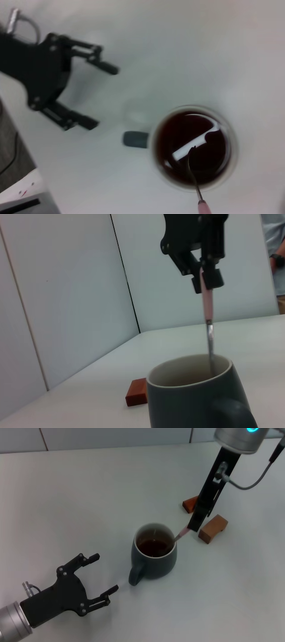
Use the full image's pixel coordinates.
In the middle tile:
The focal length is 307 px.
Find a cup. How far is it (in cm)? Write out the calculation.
Location: (189, 403)
Edges: (147, 391), (244, 391)
Apparent span = 244 − 147 = 97 px
Physical span ≈ 8.2 cm
Depth = focal length × physical span ÷ apparent span = 307 × 8.2 ÷ 97 = 26.0 cm
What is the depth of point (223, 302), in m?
0.83
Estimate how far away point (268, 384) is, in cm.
41.0
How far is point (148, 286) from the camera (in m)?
0.92
